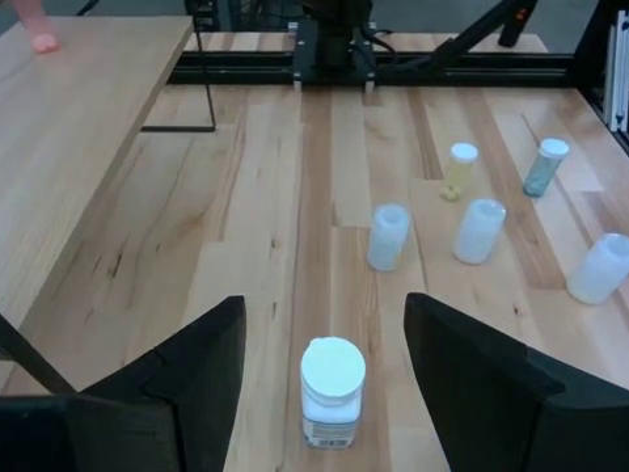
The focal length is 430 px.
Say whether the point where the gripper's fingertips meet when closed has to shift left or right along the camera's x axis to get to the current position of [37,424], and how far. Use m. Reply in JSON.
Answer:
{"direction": "left", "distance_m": 0.026}

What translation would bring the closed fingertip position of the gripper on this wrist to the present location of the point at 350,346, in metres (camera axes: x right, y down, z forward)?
(0.020, 0.049, 0.158)

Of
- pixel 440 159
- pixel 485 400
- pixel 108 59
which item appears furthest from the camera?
pixel 440 159

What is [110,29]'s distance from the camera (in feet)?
1.425

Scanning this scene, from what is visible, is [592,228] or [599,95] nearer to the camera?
[592,228]

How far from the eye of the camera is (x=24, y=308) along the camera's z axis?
0.206m

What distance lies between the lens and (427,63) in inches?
25.08

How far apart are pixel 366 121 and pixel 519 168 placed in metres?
0.203

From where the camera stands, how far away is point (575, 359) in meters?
0.359

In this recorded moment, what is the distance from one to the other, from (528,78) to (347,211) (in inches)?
15.61

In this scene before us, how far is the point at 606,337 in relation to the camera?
0.374 meters

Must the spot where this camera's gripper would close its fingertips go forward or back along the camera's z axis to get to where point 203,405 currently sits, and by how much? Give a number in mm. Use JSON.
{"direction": "back", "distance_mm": 41}

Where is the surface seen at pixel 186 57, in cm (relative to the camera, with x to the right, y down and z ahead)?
(-20.6, -28.8, 67.0)

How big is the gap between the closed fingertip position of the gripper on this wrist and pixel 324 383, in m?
0.156

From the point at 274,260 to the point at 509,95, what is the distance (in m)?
0.458

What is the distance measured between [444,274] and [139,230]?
0.317m

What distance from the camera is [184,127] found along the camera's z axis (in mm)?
577

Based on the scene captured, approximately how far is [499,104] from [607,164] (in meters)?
0.164

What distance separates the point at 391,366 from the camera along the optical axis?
1.149ft

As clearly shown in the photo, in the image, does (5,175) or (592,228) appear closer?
(5,175)

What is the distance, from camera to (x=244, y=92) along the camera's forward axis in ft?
2.107

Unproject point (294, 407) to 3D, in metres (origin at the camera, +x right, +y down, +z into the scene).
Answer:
(-0.016, 0.132, 0.325)

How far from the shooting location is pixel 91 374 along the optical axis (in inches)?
13.17

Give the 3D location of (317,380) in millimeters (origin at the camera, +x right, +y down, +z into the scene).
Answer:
(1, 86, 251)

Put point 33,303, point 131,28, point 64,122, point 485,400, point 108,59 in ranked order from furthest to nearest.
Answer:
1. point 131,28
2. point 108,59
3. point 64,122
4. point 33,303
5. point 485,400

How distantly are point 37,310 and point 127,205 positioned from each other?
27.8cm

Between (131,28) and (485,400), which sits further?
(131,28)
